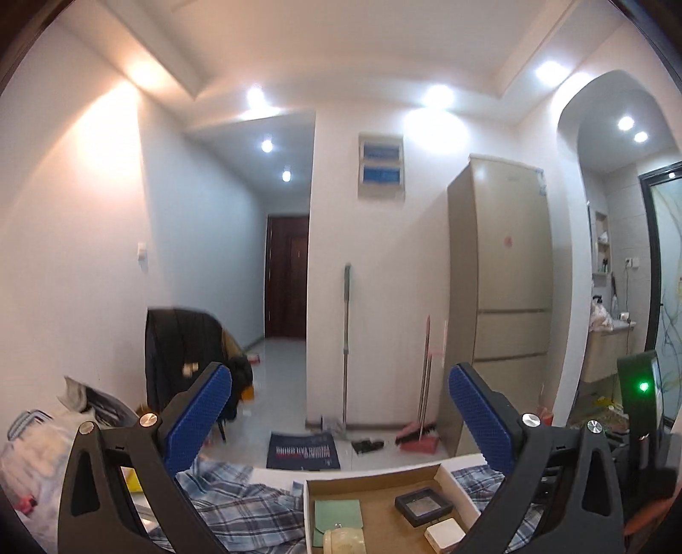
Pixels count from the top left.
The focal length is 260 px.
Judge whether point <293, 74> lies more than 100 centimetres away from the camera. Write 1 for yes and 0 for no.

1

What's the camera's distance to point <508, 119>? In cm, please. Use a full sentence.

In this image, the depth of point <508, 119> is roughly 150.0 centimetres.

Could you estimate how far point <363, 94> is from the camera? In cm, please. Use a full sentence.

The camera is separated from point <363, 94> by 157.2 centimetres.

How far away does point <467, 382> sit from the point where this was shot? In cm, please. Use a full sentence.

The estimated depth of point <467, 382> from the camera is 9.0 centimetres.

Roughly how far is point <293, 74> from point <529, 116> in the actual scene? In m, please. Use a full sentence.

Going straight from point <293, 74> to point <529, 116> covers 1.828 metres.

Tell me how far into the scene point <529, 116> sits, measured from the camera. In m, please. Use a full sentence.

From the viewpoint of this photo, point <529, 116> is 1.329 metres away.

